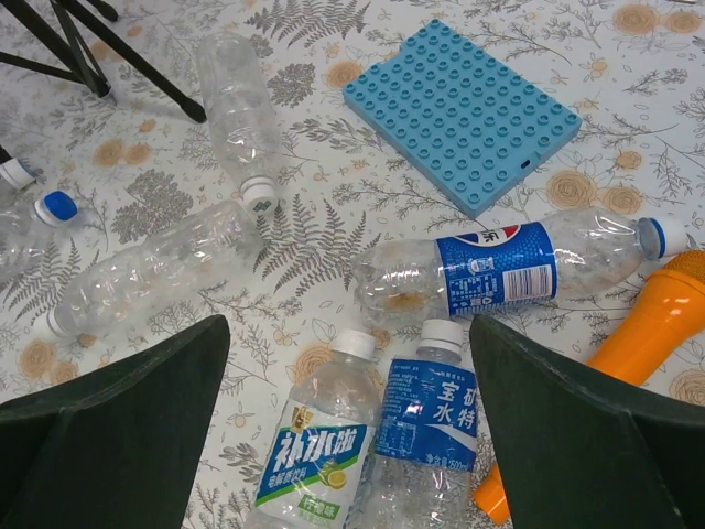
### closer to camera: the point at (x=263, y=291) or the point at (x=605, y=369)?
point at (x=605, y=369)

### closer to camera: the point at (x=568, y=457) or the point at (x=672, y=99)?
point at (x=568, y=457)

### closer to camera: the point at (x=187, y=420) or the point at (x=575, y=43)?
point at (x=187, y=420)

